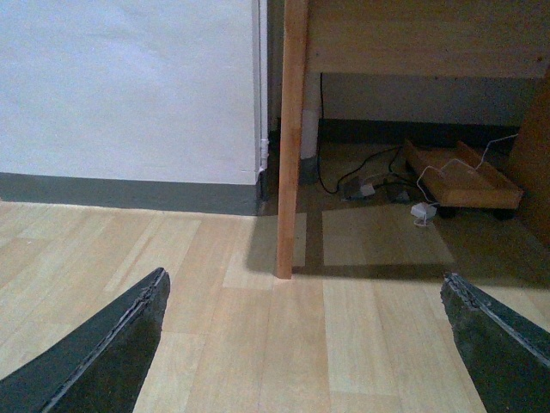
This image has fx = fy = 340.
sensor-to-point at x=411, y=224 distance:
107 cm.
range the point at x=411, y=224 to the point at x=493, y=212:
31 cm.
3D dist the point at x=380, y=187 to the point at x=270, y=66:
62 cm.
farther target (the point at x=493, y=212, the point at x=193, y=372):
The point at x=493, y=212.
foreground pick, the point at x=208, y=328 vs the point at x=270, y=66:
The point at x=208, y=328.
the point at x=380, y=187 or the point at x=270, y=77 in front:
The point at x=270, y=77.
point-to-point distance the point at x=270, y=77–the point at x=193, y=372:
74 cm.
